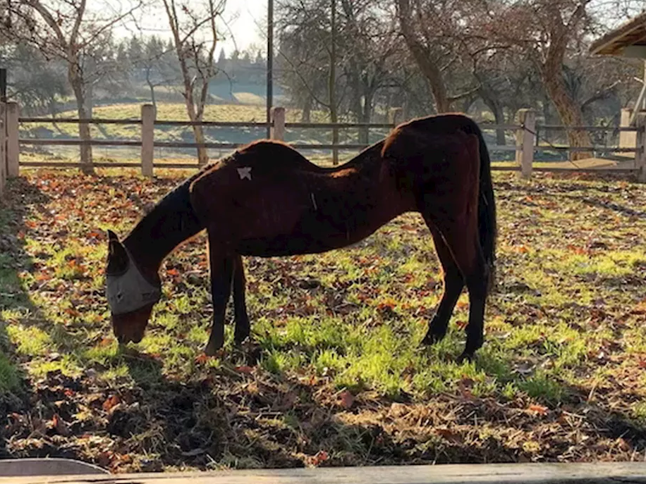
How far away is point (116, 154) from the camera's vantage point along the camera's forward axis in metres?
34.9

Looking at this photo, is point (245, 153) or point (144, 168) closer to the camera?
point (245, 153)

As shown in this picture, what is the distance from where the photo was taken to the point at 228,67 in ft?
187

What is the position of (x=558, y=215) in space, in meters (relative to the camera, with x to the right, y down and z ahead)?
(3.18, -0.36, 10.84)

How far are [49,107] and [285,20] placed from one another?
15562 millimetres

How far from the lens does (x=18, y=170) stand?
13782 mm

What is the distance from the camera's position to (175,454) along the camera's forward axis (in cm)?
334

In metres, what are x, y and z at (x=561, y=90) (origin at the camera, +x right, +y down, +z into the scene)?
(6.24, -3.98, 21.08)

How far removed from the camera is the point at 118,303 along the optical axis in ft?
14.7

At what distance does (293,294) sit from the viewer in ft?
20.2

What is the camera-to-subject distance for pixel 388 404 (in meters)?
3.94

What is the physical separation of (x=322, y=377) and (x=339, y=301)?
1.72 meters

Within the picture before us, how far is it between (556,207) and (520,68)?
2199 centimetres

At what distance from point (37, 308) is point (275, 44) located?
2565cm

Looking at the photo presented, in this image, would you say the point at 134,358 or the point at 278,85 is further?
the point at 278,85

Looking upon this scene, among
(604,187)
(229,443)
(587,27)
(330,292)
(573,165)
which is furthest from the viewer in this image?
(587,27)

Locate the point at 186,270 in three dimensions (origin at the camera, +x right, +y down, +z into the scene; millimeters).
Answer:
(-1187, 251, 6864)

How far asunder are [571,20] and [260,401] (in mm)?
18712

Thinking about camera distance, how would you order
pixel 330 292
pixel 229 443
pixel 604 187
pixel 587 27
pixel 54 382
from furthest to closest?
pixel 587 27
pixel 604 187
pixel 330 292
pixel 54 382
pixel 229 443

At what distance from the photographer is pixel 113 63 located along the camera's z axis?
29543mm

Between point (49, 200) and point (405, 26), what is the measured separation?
1289cm

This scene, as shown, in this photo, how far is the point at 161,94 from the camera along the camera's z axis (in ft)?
170

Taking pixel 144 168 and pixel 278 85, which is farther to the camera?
pixel 278 85
